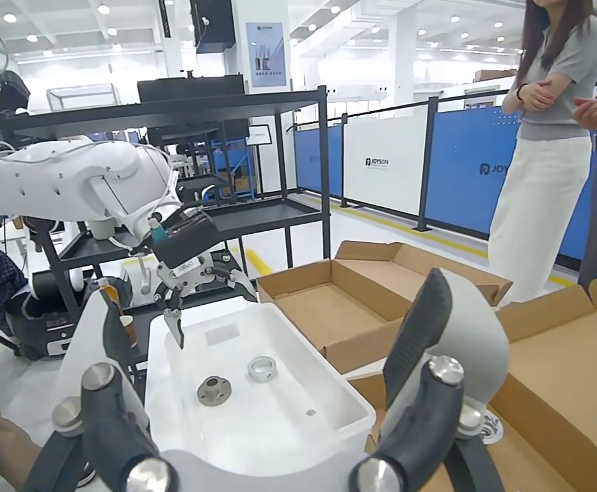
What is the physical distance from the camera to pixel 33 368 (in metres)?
1.323

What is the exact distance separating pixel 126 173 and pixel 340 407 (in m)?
0.403

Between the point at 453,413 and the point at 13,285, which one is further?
the point at 13,285

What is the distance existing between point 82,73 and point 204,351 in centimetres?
594.6

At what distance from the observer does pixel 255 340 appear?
21.78 inches

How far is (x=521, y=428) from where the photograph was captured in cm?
36.9

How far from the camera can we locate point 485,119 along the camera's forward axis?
2.410 m

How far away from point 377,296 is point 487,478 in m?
0.607

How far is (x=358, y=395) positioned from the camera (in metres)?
0.337

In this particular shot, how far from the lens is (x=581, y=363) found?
37.4 centimetres

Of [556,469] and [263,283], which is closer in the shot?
[556,469]

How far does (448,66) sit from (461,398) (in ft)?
20.406

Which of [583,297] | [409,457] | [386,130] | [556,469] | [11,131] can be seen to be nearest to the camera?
[409,457]

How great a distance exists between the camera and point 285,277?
77.6 cm

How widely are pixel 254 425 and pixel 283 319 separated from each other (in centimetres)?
15.6

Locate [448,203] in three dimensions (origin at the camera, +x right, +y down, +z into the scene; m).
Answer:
(1.332, -0.357, 2.827)

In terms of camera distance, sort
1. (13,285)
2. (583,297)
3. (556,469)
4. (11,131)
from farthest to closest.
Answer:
(13,285), (11,131), (583,297), (556,469)

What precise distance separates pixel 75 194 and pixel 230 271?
0.753 feet

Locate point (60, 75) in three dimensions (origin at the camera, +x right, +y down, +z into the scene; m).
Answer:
(-3.750, -2.689, 4.455)

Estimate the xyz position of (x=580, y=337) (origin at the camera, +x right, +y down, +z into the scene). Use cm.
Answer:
(38.0, 12.3, 41.1)

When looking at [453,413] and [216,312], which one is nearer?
[453,413]

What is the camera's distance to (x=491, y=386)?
7.9 cm

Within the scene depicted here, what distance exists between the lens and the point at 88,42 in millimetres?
4445
